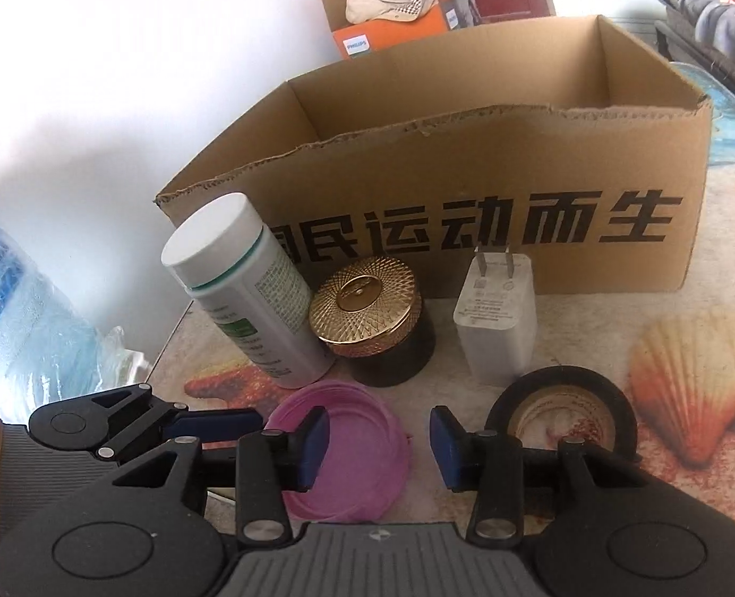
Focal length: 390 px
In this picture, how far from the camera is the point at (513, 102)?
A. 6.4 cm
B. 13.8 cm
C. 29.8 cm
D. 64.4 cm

C

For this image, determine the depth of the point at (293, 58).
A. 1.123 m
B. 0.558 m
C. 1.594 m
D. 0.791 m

A

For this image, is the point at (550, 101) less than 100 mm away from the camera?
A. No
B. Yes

A

